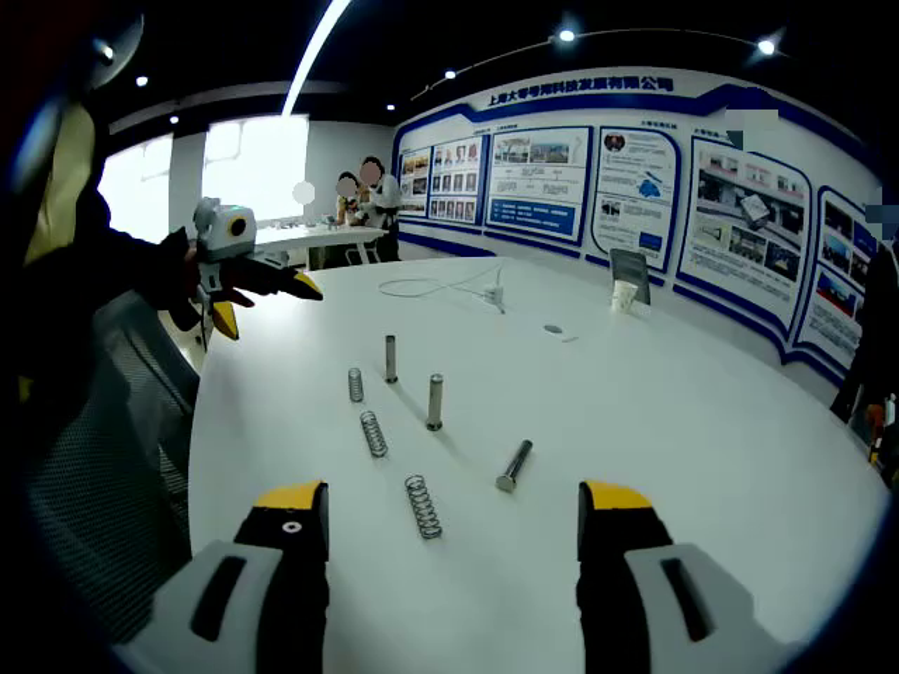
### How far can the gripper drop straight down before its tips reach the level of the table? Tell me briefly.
I'd estimate 8.9 centimeters.

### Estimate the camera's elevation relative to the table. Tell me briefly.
The camera is at 20.0 centimeters.

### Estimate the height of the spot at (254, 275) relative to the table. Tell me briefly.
It's 13.4 centimeters up.

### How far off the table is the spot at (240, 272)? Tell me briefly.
It's 14.0 centimeters up.

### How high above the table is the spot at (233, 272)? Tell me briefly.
Its height is 14.1 centimeters.

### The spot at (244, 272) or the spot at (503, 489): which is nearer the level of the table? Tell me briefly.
The spot at (503, 489) is lower.

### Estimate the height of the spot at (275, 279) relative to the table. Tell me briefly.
Its height is 12.7 centimeters.

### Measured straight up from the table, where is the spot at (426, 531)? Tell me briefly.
Its height is 0.0 centimeters.

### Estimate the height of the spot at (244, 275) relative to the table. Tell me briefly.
It's 13.5 centimeters up.

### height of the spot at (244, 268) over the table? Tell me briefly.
Its height is 14.3 centimeters.

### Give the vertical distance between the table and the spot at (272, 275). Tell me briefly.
Its height is 13.1 centimeters.

